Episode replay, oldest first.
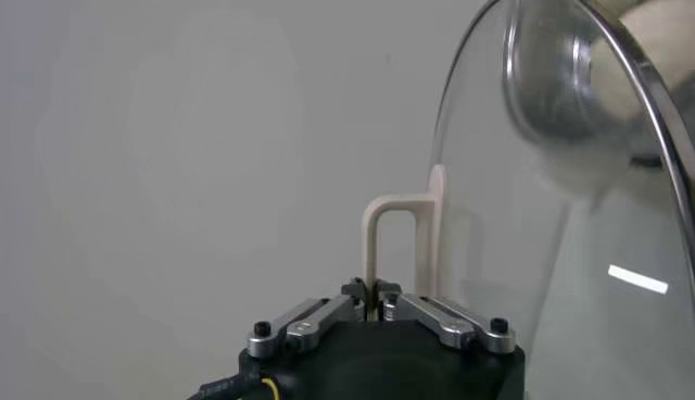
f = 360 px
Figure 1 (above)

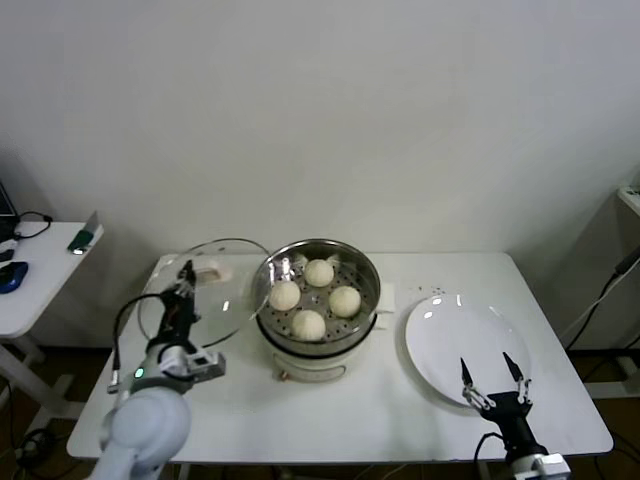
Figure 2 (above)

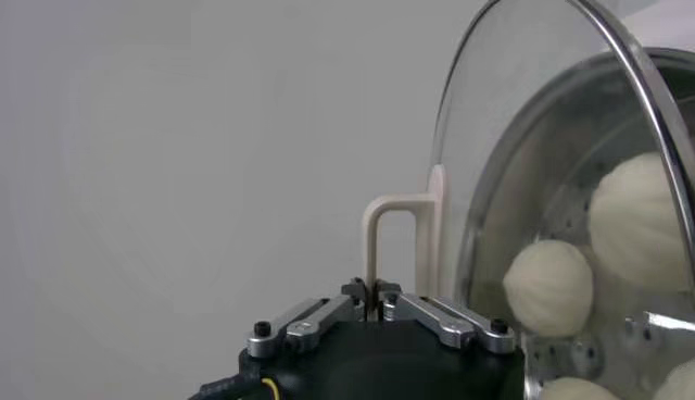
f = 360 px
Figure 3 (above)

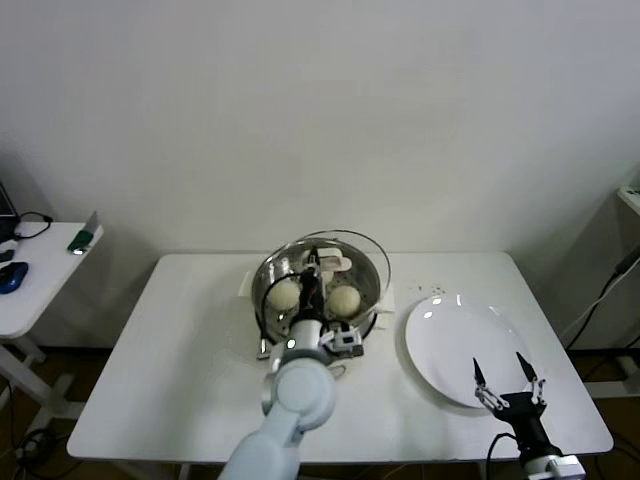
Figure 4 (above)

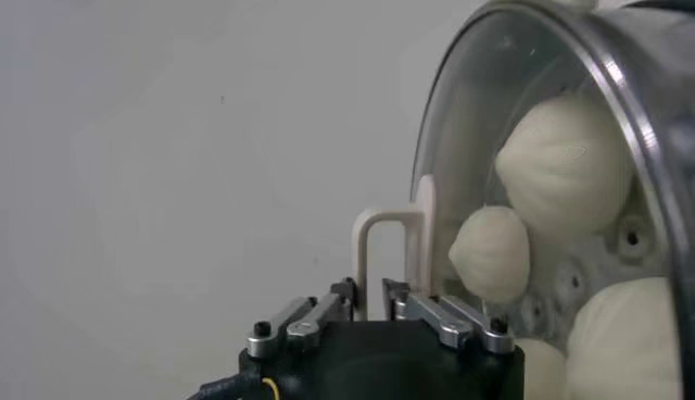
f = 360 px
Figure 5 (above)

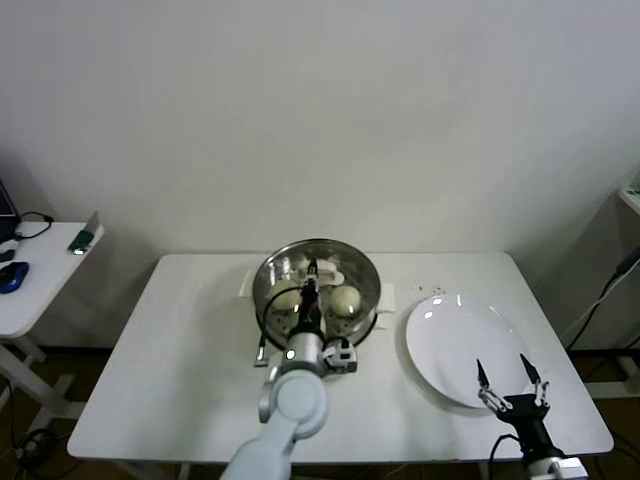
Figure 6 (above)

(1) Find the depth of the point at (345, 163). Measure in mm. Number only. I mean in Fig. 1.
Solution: 560
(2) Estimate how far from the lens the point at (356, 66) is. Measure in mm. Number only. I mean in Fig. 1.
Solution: 526
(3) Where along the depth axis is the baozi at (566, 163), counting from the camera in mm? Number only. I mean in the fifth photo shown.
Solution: 180
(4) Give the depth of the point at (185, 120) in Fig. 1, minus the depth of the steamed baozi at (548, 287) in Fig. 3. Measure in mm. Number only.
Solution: 274
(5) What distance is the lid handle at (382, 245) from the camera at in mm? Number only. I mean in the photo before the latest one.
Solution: 521
